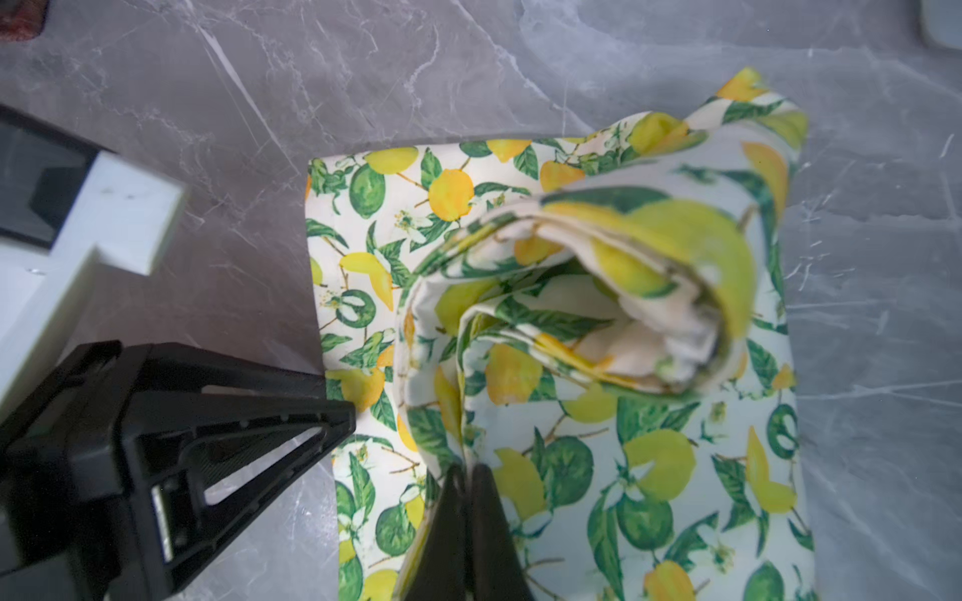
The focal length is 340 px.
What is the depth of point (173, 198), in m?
0.110
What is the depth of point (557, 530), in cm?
12.2
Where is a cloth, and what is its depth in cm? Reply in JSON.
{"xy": [639, 481], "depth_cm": 13.0}
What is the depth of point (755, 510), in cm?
13.3
